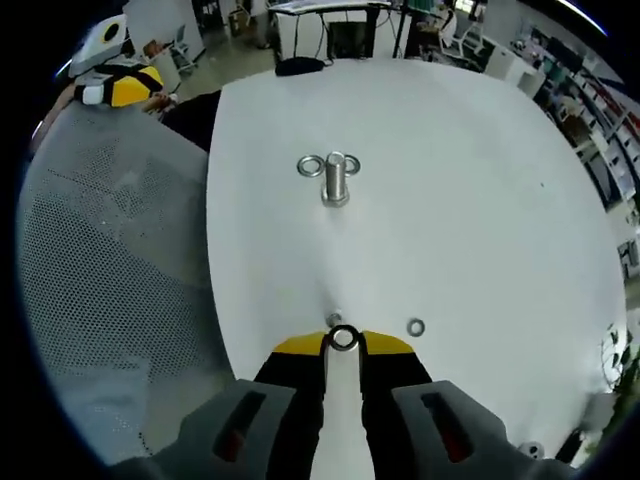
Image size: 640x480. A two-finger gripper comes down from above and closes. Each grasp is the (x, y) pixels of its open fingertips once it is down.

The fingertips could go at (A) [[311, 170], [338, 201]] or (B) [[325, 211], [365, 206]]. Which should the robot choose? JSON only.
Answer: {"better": "A", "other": "misses"}

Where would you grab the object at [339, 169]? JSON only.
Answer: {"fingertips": [[315, 172], [357, 187]]}

